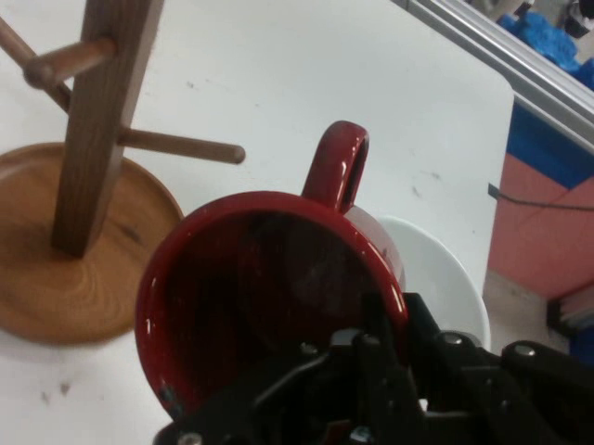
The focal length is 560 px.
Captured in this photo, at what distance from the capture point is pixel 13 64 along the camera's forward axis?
0.447 metres

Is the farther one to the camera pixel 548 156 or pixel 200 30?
pixel 548 156

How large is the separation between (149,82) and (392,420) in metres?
0.454

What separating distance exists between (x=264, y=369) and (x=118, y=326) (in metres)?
0.268

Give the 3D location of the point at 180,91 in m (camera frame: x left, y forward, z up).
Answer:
(0.106, 0.509, 0.118)

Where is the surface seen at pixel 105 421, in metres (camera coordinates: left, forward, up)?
(0.117, 0.345, -0.122)

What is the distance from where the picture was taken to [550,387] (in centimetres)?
12.8

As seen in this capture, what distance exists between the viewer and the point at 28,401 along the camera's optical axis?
1.094 ft

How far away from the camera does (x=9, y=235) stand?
367 mm

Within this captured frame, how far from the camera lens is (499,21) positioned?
105.1cm

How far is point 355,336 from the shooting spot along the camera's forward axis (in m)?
0.140

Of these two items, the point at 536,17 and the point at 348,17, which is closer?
the point at 348,17

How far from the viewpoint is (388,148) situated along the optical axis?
1.925 ft

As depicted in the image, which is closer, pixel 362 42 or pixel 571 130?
pixel 362 42

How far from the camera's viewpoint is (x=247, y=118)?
1.725ft

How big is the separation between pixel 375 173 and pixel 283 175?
0.104 meters

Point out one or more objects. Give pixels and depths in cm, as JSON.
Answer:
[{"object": "mug tree", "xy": [97, 111], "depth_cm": 25.6}, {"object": "red mug", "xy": [270, 288], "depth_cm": 22.4}]

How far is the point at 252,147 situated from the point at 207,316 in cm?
31.8
